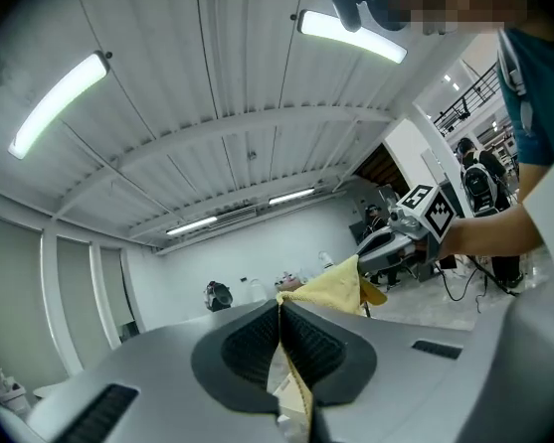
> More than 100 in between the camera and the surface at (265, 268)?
Yes.
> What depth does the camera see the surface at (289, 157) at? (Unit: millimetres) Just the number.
2857
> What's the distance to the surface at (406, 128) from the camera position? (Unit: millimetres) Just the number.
2176
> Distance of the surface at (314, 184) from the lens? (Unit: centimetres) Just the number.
412.1
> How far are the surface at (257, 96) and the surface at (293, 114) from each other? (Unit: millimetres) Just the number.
521
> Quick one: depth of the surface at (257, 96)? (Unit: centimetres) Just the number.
141.4
